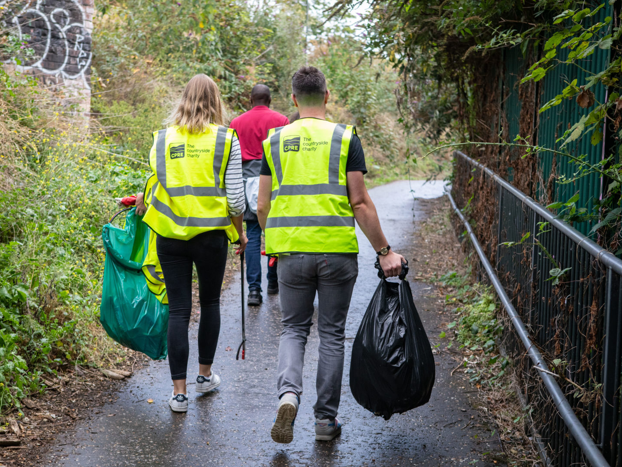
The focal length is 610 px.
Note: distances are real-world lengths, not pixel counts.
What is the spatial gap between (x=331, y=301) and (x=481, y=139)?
401 cm

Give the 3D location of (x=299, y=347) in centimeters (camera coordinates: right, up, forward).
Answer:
(-6, -64, 345)

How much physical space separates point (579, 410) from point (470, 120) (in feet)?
17.5

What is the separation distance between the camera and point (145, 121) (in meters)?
10.2

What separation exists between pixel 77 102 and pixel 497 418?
8.09m

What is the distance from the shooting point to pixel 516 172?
487 centimetres

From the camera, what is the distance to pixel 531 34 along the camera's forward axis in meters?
4.07

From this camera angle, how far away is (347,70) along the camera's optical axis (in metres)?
21.1

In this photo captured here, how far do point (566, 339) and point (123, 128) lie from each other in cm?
846

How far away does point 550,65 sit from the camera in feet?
12.8

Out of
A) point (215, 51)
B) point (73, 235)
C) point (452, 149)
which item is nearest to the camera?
point (73, 235)

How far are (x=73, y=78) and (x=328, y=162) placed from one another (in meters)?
8.24

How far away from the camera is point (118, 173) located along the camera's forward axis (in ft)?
24.9

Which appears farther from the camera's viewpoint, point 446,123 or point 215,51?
point 215,51

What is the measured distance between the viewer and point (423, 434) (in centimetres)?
360

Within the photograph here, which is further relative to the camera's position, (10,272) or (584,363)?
(10,272)

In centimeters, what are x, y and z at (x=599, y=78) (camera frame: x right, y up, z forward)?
(128, 69, 271)

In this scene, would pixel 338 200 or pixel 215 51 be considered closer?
pixel 338 200

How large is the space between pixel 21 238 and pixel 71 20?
6.14 meters

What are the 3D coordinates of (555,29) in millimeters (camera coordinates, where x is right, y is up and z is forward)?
(1527, 1276, 3835)

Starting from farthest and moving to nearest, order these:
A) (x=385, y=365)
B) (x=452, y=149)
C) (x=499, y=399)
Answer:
1. (x=452, y=149)
2. (x=499, y=399)
3. (x=385, y=365)

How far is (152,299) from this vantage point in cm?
406

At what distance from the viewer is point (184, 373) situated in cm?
386
